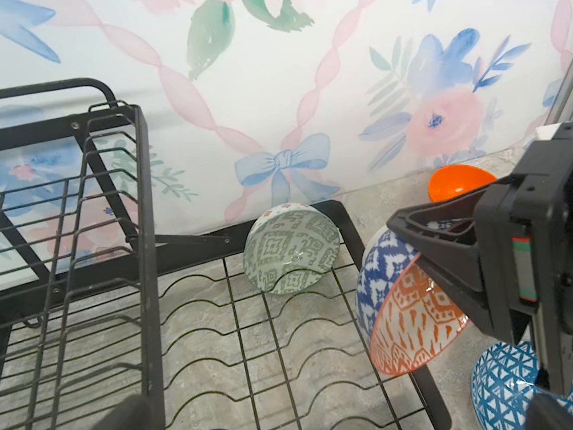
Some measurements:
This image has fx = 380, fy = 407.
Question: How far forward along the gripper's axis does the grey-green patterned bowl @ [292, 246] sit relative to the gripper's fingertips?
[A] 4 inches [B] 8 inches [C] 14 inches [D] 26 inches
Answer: C

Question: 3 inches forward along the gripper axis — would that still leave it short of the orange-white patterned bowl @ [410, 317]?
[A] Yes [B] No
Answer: A

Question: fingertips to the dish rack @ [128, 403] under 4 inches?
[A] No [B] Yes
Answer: B

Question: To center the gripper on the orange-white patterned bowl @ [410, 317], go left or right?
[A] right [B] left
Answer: A

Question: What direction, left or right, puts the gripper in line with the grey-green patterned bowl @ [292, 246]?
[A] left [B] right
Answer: A

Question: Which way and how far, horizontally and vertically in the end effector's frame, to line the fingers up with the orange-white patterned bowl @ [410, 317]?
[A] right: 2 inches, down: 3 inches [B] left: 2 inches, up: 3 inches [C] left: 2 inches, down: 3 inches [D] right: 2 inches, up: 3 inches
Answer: A

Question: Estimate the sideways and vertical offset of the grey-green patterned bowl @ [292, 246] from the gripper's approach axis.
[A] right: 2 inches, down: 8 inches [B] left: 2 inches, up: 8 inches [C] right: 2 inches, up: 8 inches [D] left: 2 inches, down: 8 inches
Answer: D

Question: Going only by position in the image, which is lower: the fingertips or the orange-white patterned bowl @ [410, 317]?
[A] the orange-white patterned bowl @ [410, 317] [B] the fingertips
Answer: B

